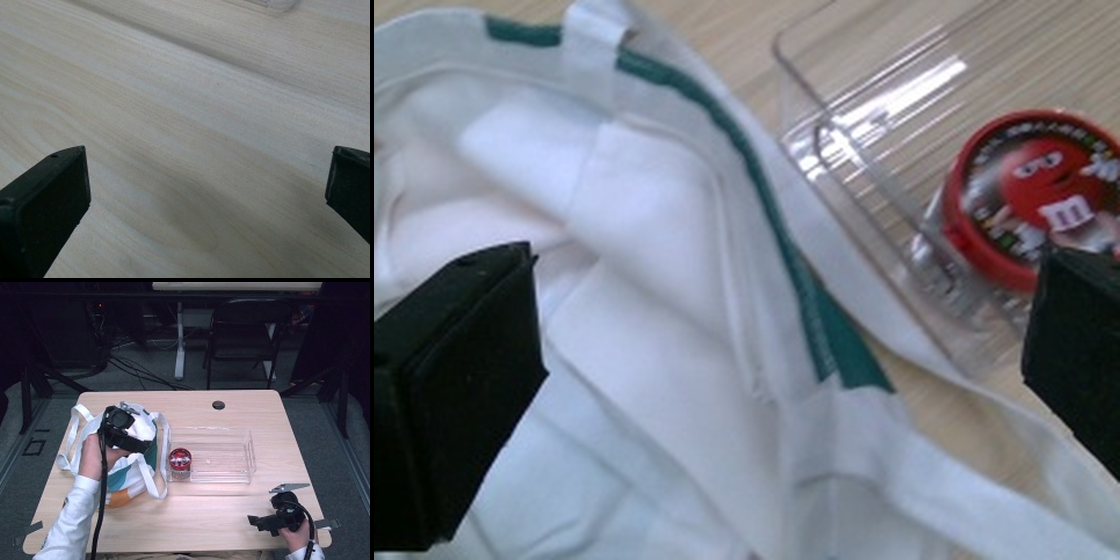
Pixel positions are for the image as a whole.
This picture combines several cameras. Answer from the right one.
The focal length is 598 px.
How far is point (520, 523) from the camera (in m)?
0.257
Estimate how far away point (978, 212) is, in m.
0.202
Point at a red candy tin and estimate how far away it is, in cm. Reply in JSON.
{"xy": [1047, 193], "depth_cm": 20.0}
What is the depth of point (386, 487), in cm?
6.8
